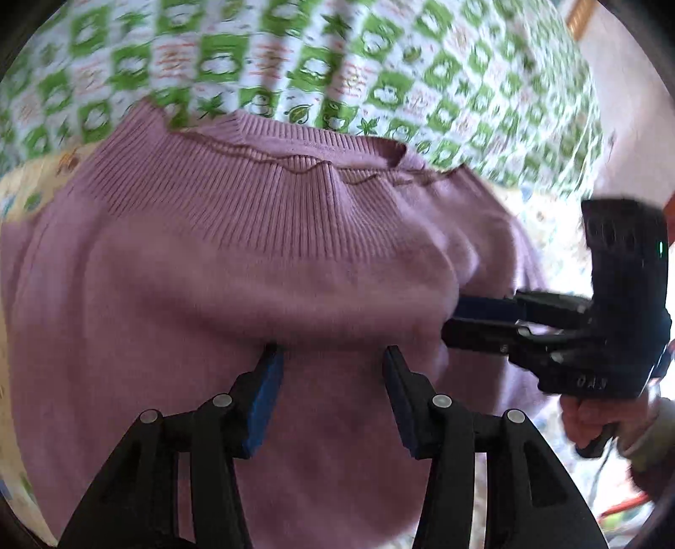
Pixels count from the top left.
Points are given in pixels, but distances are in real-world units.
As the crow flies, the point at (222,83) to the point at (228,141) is 0.06 m.
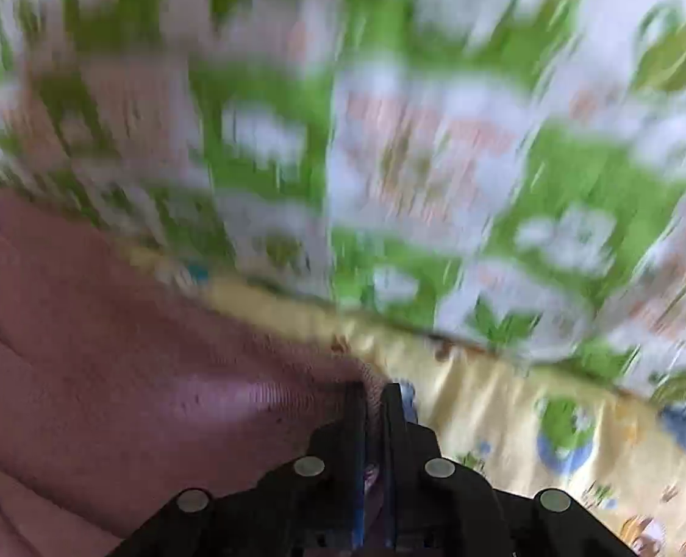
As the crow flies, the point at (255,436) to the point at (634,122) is 0.14 m.
